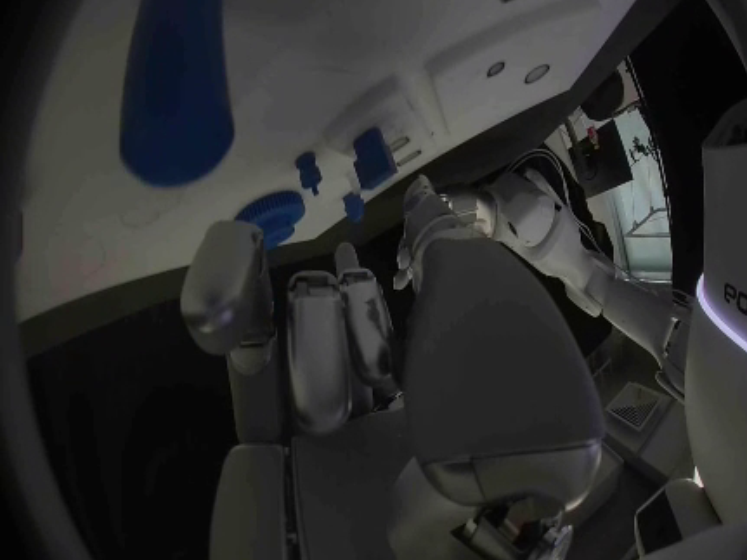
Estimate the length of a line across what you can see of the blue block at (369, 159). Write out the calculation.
Physical span ≈ 2.2 cm
Edges: (355, 167), (389, 150)
Span in pixels = sqrt((389 - 355)^2 + (167 - 150)^2) = 38 px
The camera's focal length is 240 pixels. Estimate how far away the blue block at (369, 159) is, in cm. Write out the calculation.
Depth = focal length * physical span / span in pixels = 240 * 2.2 / 38 = 13.9 cm
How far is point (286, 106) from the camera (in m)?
0.09
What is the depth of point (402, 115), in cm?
14.0
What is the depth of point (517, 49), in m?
0.11
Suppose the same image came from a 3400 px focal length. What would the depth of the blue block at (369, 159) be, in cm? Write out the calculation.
Depth = focal length * physical span / span in pixels = 3400 * 2.2 / 38 = 196.8 cm
